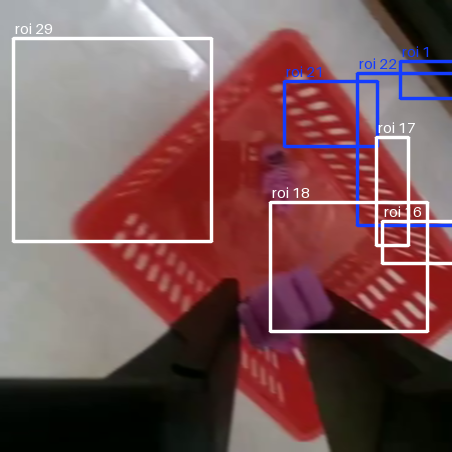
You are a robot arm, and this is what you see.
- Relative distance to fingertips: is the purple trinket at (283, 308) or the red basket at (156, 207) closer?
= purple trinket
